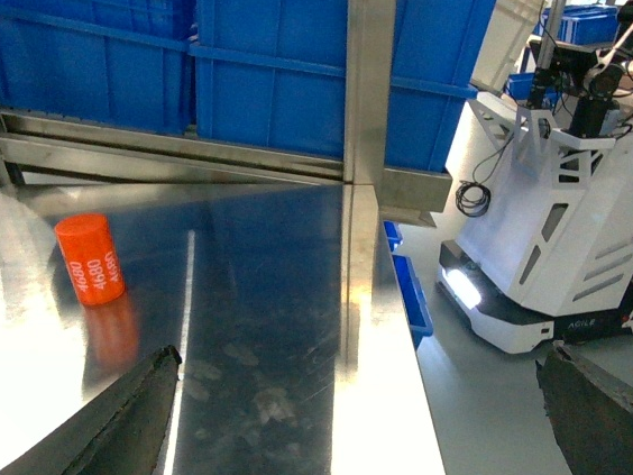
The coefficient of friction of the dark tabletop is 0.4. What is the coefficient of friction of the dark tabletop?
The coefficient of friction of the dark tabletop is 0.4.
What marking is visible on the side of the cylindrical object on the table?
Printed white characters
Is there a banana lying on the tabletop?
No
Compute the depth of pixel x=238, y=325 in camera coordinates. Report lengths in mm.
Approximately 432 mm
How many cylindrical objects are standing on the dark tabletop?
One
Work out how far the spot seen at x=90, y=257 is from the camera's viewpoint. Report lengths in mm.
Approximately 430 mm
